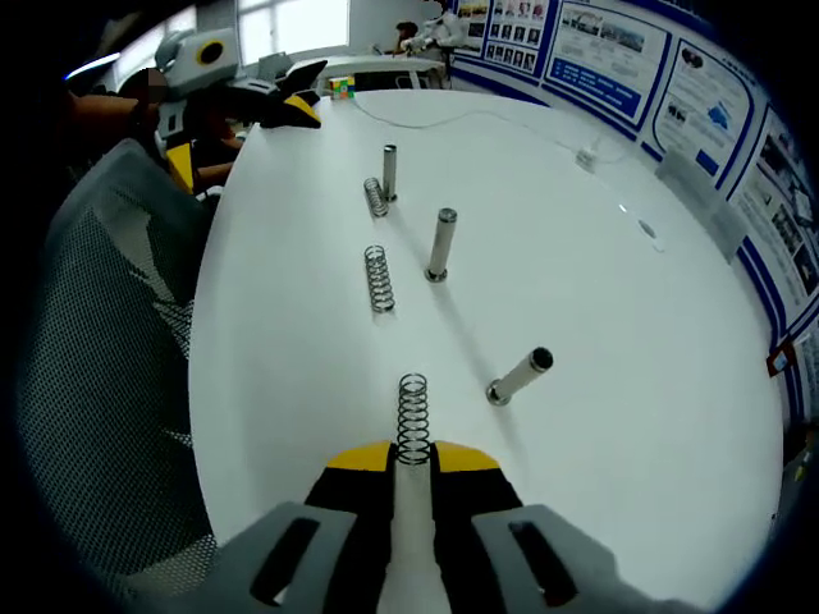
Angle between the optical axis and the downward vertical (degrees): 33
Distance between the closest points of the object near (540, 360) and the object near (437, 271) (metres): 0.083
